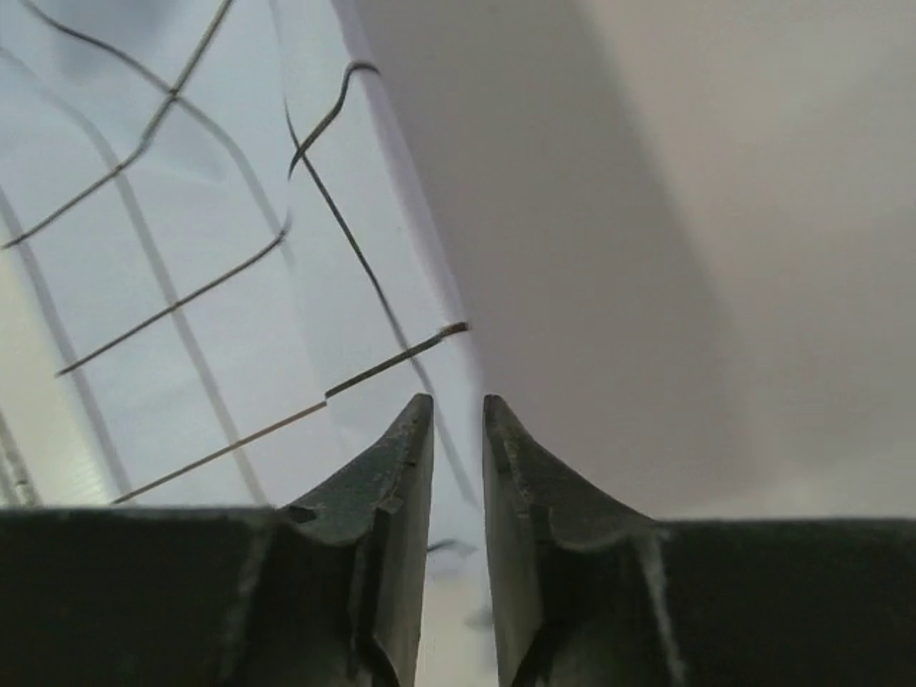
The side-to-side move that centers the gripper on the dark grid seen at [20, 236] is 26.1 cm to the left.
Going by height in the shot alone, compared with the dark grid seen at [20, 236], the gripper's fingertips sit lower.
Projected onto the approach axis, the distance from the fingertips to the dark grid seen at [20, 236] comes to 17.8 cm.
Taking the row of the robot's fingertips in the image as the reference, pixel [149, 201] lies above it.
